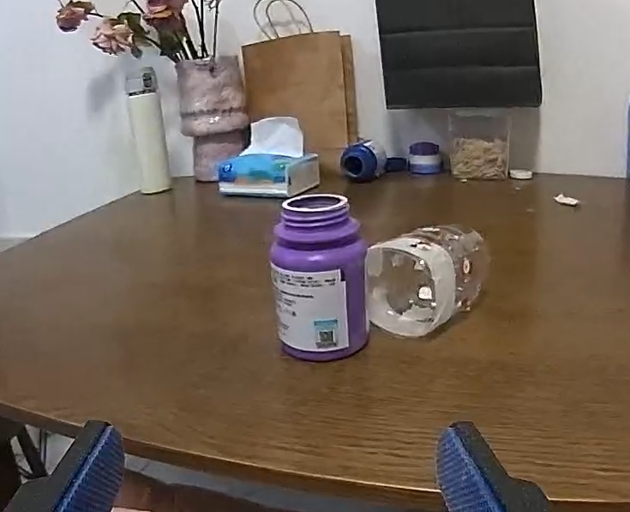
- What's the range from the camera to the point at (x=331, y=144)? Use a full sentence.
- The picture puts the point at (x=331, y=144) at a depth of 0.928 m.
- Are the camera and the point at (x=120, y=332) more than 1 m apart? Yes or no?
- No.
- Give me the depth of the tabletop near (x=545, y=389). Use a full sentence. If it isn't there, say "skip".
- The depth of the tabletop near (x=545, y=389) is 0.286 m.
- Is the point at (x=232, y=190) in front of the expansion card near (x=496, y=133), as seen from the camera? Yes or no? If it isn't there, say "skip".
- skip
